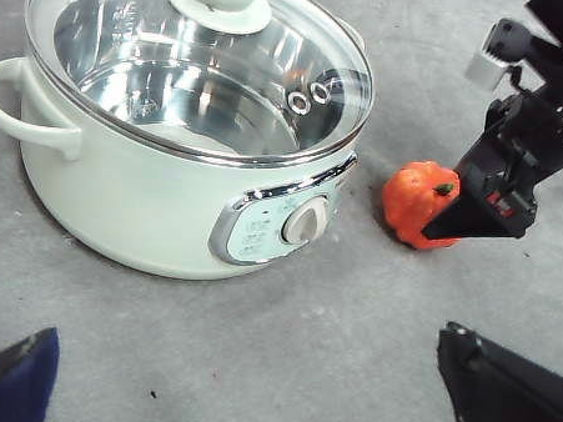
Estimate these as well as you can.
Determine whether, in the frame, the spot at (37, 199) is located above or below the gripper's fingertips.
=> Above.
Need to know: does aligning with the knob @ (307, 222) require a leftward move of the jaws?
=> No.
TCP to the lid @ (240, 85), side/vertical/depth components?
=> Left 1.0 cm, up 1.6 cm, forward 39.8 cm.
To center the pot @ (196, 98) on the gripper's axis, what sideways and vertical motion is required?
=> Left 4.9 cm, up 0.4 cm.
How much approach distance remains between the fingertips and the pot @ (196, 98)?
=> About 40.0 cm.
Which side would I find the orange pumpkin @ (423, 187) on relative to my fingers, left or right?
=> Right.
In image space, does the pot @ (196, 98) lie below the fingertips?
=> No.
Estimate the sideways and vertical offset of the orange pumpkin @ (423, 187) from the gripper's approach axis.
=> Right 14.7 cm, down 6.4 cm.
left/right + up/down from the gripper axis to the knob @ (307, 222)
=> Right 3.8 cm, down 5.7 cm.
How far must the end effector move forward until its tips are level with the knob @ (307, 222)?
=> About 24.0 cm.
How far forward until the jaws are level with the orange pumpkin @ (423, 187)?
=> About 34.9 cm.
